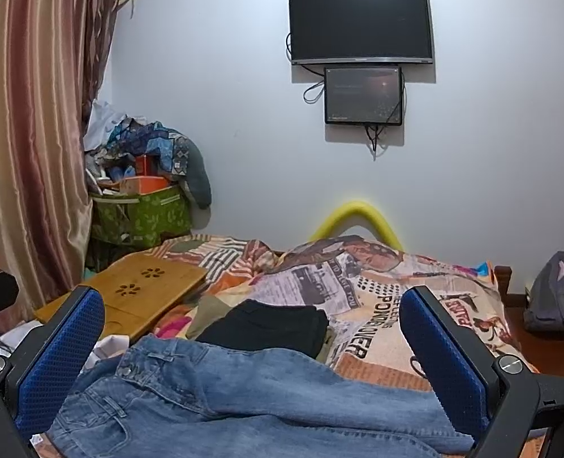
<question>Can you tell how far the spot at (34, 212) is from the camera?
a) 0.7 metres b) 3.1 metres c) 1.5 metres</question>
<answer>c)</answer>
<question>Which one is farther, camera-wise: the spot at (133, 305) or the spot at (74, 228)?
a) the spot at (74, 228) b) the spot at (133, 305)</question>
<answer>a)</answer>
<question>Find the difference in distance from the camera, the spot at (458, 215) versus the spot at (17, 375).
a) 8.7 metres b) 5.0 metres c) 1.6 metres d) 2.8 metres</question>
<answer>c)</answer>
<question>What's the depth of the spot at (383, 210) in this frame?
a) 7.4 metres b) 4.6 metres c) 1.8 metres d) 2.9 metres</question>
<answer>c)</answer>
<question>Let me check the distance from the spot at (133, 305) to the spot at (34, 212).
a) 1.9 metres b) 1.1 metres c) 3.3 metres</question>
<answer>b)</answer>
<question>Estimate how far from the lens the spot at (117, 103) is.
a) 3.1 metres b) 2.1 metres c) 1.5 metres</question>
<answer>b)</answer>
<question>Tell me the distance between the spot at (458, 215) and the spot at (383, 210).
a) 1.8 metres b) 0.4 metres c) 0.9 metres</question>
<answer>b)</answer>
